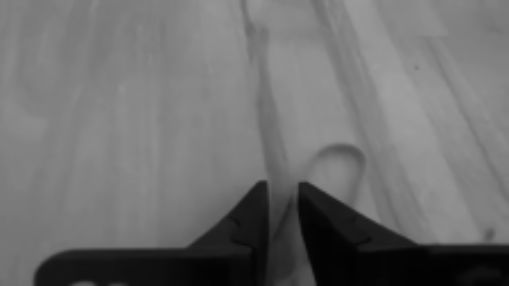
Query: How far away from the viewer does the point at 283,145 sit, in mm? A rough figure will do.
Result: 121 mm
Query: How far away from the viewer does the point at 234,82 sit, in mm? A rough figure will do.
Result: 130 mm
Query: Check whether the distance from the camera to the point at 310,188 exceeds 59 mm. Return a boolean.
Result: True
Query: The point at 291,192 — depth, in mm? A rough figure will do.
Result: 113 mm
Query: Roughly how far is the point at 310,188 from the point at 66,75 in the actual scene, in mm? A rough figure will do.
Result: 122 mm
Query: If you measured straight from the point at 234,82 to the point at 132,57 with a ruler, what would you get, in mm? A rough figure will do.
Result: 53 mm
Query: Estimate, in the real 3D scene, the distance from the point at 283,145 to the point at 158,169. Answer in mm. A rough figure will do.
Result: 57 mm
